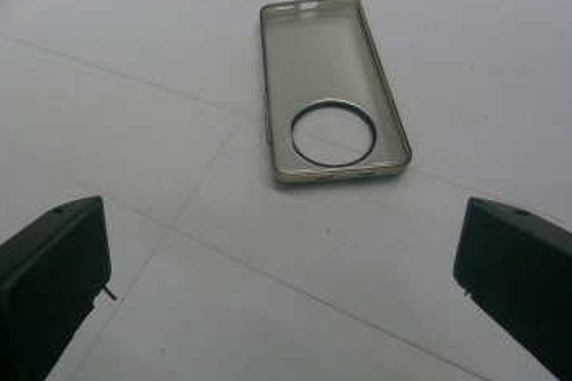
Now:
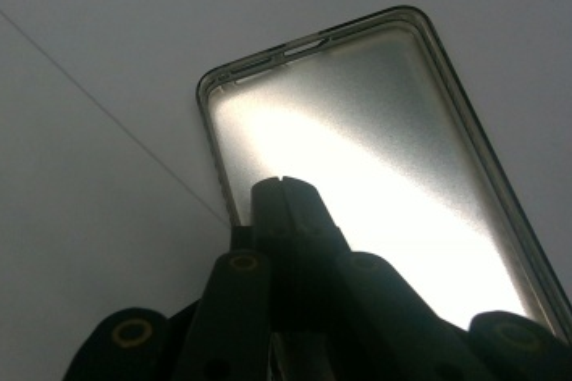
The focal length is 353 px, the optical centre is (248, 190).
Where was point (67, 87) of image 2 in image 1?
[105, 72]
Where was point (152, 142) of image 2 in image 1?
[151, 80]
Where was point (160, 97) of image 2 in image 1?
[151, 65]
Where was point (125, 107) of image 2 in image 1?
[135, 72]
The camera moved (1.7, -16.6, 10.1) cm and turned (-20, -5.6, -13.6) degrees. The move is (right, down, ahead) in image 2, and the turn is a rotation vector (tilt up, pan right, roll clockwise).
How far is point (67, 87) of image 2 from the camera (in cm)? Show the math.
Same point in image 1: (105, 72)
Lens distortion: small
With the camera's turn undone = (105, 72) rotated by (20, 5.6, 13.6) degrees = (170, -117)
Disparity in y = -117 - 87 = -204 px
Pixels from centre = -117 - 190 = -307 px
Depth = (focal length * move down - pixels from centre * move ahead) / disparity = (353 * (-16.6) - (-307) * 10.1) / (-204) = (-5859.8 - (-3100.7)) / (-204) = -2759.1 / (-204) = 13.5 cm
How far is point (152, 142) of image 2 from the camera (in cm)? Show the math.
Same point in image 1: (151, 80)
Lens distortion: small
With the camera's turn undone = (151, 80) rotated by (20, 5.6, 13.6) degrees = (221, -95)
Disparity in y = -95 - 142 = -237 px
Pixels from centre = -95 - 190 = -285 px
Depth = (focal length * move down - pixels from centre * move ahead) / disparity = (353 * (-16.6) - (-285) * 10.1) / (-237) = (-5859.8 - (-2878.5)) / (-237) = -2981.3 / (-237) = 12.6 cm
